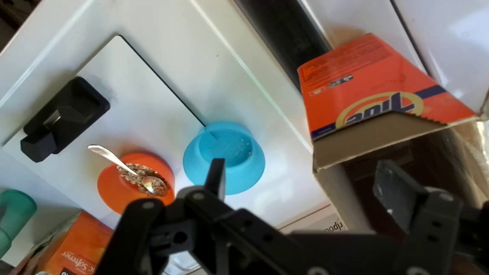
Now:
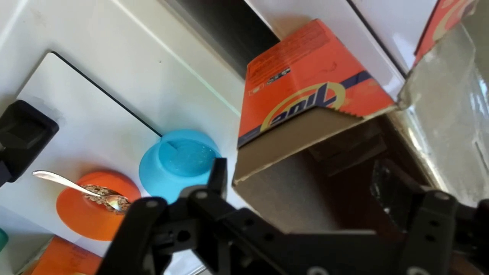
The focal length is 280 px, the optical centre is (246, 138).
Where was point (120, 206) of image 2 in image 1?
[153, 187]
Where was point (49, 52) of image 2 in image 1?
[117, 35]
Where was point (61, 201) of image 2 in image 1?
[102, 176]
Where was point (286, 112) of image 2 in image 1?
[361, 113]
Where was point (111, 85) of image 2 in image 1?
[167, 72]
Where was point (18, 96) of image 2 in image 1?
[78, 73]
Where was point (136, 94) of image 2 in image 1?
[189, 83]
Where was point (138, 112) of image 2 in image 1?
[187, 101]
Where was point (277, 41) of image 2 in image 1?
[330, 49]
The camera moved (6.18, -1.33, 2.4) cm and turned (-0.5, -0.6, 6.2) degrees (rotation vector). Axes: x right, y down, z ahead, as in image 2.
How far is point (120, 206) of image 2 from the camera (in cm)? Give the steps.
Same point in image 1: (153, 187)
Lens distortion: small
With the camera's turn undone = (153, 187) rotated by (0.5, 0.6, -6.2) degrees = (162, 194)
Shift in x = 162 - 120 = 42 px
Pixels from centre = 162 - 246 = -84 px
Depth = (focal length * move right - pixels from centre * move ahead) / shift = (280 * 6.18 - (-84) * 2.4) / 42 = (1730.4 - (-201.6)) / 42 = 1932 / 42 = 46.0 cm
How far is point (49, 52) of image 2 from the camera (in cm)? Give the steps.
Same point in image 1: (117, 35)
Lens distortion: small
With the camera's turn undone = (117, 35) rotated by (0.5, 0.6, -6.2) degrees = (110, 47)
Shift in x = 110 - 49 = 61 px
Pixels from centre = 110 - 246 = -136 px
Depth = (focal length * move right - pixels from centre * move ahead) / shift = (280 * 6.18 - (-136) * 2.4) / 61 = (1730.4 - (-326.4)) / 61 = 2056.8 / 61 = 33.7 cm
